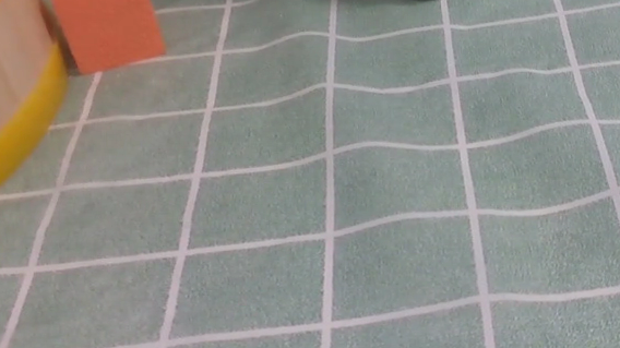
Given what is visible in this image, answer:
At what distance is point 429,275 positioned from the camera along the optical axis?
0.997 ft

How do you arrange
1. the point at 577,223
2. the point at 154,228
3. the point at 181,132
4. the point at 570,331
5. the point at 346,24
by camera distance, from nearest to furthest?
the point at 570,331 → the point at 577,223 → the point at 154,228 → the point at 181,132 → the point at 346,24

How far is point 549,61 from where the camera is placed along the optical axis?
0.379 metres

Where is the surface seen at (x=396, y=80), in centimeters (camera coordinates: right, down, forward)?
(3.4, -3.7, 38.8)

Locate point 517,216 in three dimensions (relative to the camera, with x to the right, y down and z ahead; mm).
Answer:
(67, 14, 316)

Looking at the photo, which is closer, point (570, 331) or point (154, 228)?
point (570, 331)

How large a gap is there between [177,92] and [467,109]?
0.117m

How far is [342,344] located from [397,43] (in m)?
0.159

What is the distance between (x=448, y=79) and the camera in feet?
1.254

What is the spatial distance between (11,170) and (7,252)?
0.043 meters

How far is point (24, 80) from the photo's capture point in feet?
1.281

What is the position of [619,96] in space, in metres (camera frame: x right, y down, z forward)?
(0.113, -0.029, 0.354)

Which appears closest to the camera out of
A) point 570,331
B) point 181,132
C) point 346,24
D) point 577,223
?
point 570,331

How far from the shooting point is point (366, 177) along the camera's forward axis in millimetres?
346

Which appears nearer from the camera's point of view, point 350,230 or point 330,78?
point 350,230

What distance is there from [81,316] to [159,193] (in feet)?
0.189

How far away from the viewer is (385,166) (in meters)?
0.349

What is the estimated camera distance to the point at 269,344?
0.296 meters

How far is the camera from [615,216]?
1.009 feet

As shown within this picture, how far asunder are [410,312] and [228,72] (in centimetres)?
15.8

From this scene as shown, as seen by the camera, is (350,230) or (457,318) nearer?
(457,318)

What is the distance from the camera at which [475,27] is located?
16.02 inches

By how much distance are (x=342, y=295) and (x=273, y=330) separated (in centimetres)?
2.3
